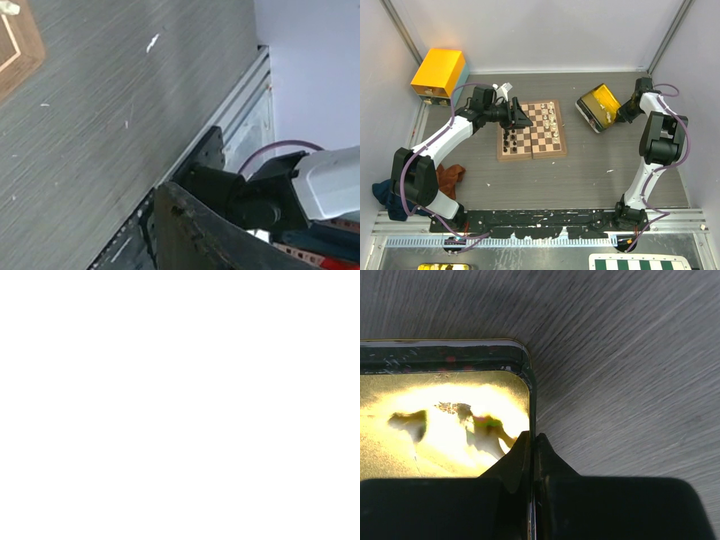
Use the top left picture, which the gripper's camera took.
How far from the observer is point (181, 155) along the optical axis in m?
0.617

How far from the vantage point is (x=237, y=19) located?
2.324 ft

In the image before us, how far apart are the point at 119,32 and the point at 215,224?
1.251 feet

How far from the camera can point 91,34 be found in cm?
42.4

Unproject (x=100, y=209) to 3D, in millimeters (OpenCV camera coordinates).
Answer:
(-78, 72, 477)

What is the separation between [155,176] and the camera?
0.568 m

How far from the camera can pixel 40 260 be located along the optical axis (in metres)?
0.407

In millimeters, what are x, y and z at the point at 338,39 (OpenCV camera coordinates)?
(221, -138, 771)

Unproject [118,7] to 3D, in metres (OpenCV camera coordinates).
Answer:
(-0.058, -0.118, 0.454)

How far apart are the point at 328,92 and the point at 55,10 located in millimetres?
553

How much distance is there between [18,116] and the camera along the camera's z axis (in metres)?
0.358

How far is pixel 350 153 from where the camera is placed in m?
0.522

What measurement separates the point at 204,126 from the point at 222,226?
1.843 ft

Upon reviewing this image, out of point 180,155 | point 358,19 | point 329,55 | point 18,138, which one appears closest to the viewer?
point 18,138

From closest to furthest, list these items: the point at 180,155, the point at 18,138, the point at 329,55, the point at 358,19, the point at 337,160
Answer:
the point at 18,138
the point at 337,160
the point at 180,155
the point at 358,19
the point at 329,55

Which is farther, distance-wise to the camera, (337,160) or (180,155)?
(180,155)

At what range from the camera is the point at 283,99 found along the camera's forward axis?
870mm

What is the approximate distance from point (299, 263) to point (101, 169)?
1.294 ft

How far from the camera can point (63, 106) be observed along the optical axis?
0.406m

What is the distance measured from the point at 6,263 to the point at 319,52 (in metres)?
0.586

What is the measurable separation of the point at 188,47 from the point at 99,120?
18.1 cm

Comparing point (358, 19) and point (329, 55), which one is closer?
point (358, 19)

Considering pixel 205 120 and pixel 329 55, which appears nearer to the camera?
pixel 205 120
